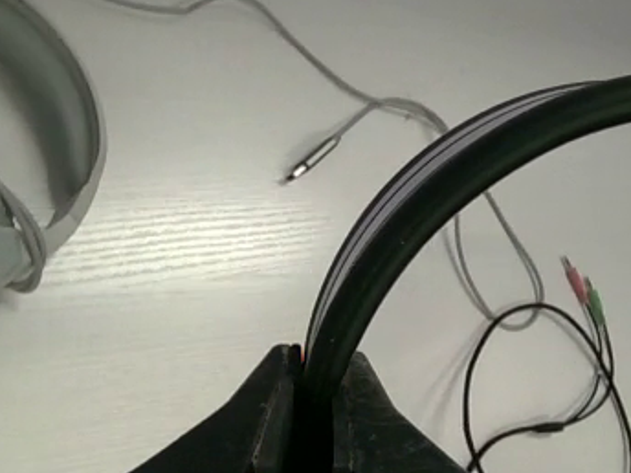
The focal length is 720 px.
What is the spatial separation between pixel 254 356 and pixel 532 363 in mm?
260

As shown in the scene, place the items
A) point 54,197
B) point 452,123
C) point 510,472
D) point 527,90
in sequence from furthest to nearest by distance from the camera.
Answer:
1. point 527,90
2. point 452,123
3. point 510,472
4. point 54,197

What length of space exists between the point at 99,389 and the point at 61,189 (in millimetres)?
120

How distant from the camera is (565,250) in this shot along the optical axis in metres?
0.651

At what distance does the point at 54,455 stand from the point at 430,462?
0.377 m

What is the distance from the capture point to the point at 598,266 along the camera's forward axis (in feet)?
2.197

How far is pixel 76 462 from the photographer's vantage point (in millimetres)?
413

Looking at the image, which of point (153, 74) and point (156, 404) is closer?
point (156, 404)

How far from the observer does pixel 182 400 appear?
1.481ft

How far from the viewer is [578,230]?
666 millimetres

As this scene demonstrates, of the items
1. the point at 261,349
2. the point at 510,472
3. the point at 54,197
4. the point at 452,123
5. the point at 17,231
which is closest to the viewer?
the point at 17,231

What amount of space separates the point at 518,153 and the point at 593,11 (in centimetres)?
72.0

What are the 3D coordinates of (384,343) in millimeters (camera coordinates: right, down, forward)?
(52, 81, 534)

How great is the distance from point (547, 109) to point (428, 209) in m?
0.024

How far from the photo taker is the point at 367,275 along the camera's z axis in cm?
11.5

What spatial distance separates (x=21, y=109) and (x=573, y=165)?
48.7cm

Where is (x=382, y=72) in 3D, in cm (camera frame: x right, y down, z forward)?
(5.5, -13.2, 58.8)

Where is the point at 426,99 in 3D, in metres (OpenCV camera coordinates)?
(0.093, -0.114, 0.606)

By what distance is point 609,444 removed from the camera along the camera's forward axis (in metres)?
0.628

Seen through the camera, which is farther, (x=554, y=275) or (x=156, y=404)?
(x=554, y=275)

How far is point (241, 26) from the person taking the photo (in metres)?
0.532

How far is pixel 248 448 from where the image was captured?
9.0 centimetres
